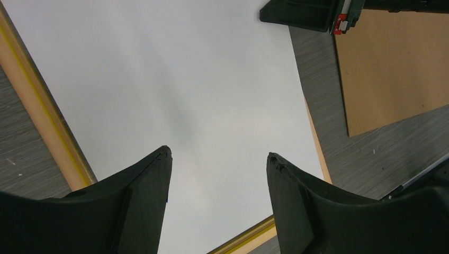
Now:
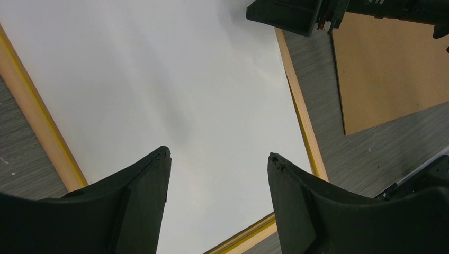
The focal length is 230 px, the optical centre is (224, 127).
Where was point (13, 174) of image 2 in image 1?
[20, 175]
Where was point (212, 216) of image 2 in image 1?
[214, 218]
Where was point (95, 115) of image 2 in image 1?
[98, 117]
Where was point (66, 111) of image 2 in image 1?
[71, 113]
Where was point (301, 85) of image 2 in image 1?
[304, 87]
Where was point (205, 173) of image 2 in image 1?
[207, 174]
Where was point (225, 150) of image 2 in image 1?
[227, 151]
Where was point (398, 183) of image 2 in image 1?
[404, 186]
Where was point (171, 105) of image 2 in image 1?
[174, 107]
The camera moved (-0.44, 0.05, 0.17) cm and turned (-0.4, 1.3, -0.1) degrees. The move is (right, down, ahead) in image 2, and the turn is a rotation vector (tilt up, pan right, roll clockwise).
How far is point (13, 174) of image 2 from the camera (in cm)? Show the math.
In image 1: (20, 175)
Lens distortion: small
Corrected for the turn = (20, 175) rotated by (0.4, -1.3, 0.1) degrees = (11, 174)
Parallax in x = 11 − 13 = -2 px, too small to triangulate
Depth ≈ 25.8 cm
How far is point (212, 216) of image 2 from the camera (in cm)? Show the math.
In image 1: (214, 218)
Lens distortion: small
Corrected for the turn = (214, 218) rotated by (0.4, -1.3, 0.1) degrees = (209, 216)
Parallax in x = 209 − 212 = -3 px, too small to triangulate
Depth ≈ 34.0 cm
